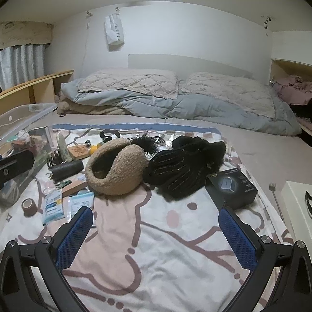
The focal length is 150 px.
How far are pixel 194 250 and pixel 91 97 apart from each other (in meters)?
0.948

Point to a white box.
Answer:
(306, 216)

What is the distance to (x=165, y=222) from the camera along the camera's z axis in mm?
282

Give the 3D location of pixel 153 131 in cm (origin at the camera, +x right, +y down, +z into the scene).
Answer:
(-1.1, -9.9, 61.2)

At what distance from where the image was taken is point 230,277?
0.165m

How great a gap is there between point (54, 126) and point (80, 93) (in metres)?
0.317

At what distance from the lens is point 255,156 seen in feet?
1.709

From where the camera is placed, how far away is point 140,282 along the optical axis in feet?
0.565

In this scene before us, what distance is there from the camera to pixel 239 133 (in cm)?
71.4

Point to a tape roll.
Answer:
(29, 206)

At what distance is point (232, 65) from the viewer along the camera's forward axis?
1.054m

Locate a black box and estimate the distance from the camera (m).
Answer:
(232, 190), 0.298 m

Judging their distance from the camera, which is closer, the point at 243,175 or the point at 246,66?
the point at 243,175

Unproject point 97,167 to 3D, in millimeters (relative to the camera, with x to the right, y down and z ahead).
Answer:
(-146, 27, 349)

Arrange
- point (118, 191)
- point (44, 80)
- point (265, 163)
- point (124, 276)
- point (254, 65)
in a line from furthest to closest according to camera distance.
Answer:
point (254, 65)
point (44, 80)
point (265, 163)
point (118, 191)
point (124, 276)

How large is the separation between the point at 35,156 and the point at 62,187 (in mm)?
183

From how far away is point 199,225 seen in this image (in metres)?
0.273

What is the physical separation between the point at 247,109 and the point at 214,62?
1.938 feet

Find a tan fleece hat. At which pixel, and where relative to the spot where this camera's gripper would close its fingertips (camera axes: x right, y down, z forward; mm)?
(114, 165), offset (-93, -23, 191)

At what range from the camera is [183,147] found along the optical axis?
38.1cm

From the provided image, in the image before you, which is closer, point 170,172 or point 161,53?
point 170,172
